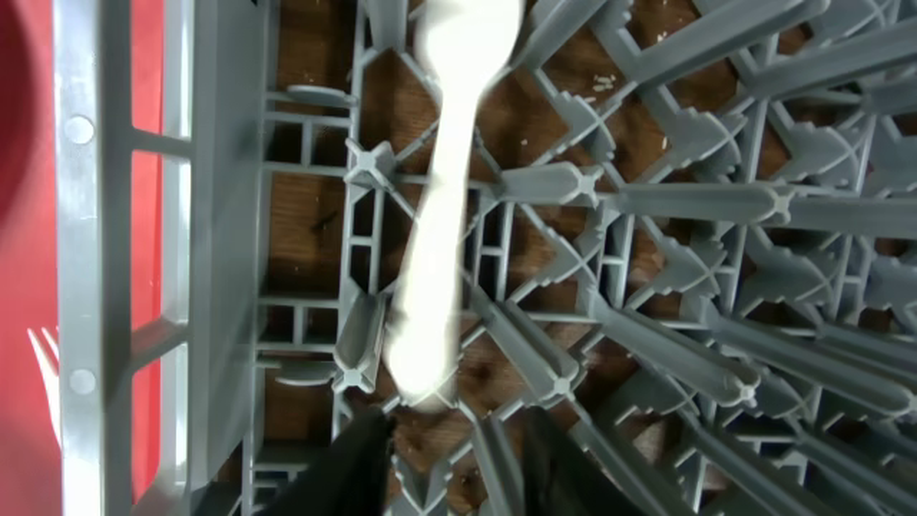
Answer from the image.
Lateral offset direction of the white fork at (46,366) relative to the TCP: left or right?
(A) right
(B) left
B
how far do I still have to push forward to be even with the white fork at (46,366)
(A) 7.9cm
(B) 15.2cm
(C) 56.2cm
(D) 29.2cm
A
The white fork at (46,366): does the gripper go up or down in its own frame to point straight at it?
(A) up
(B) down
B
